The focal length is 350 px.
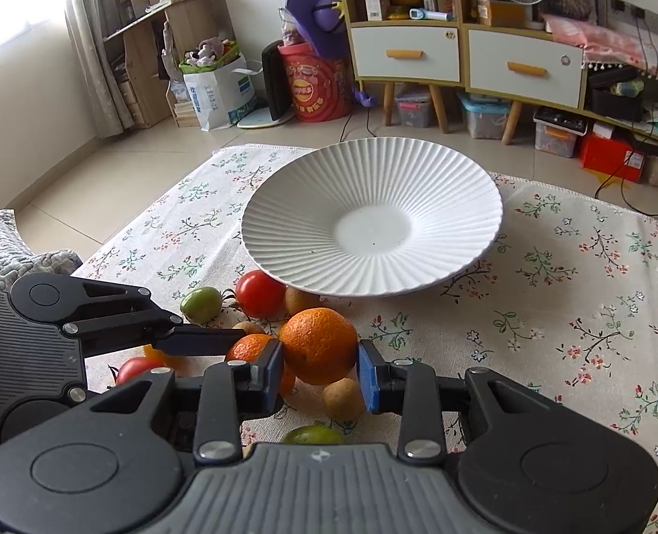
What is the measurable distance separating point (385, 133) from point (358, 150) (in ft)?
3.020

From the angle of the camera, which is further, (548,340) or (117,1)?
(117,1)

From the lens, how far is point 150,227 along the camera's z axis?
1.261ft

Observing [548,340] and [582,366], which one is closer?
[582,366]

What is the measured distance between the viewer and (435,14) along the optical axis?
833 mm

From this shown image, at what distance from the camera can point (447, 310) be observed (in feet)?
0.759

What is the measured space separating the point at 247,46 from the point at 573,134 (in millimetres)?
1508

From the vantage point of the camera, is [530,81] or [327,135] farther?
[327,135]

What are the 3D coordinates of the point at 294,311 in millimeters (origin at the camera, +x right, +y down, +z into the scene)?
(-24, 31, 240)

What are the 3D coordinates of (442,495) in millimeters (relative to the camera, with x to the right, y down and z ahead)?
(18, 36, 44)

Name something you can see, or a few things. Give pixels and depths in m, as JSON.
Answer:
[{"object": "red bucket", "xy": [315, 89], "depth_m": 1.250}]

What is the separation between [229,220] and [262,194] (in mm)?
70

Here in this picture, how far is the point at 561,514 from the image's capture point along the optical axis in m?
0.033

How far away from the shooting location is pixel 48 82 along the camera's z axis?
4.604 ft

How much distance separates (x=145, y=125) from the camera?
186.2cm

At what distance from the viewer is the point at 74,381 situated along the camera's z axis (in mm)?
111

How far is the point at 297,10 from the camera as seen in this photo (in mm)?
995

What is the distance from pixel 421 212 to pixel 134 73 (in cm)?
217.1
